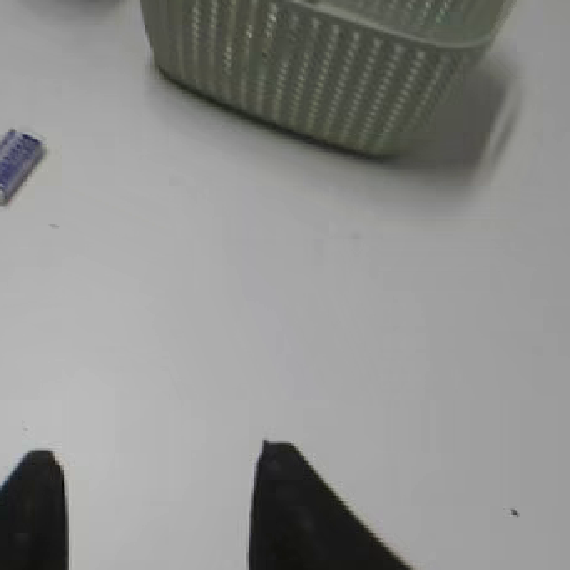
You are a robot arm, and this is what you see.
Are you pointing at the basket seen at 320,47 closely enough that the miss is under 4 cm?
no
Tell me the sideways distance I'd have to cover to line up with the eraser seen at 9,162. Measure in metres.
left 0.078
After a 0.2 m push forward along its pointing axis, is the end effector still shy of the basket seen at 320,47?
yes
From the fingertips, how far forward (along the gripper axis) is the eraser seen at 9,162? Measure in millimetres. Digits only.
355
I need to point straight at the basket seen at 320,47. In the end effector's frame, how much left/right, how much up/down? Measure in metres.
right 0.086, then up 0.036
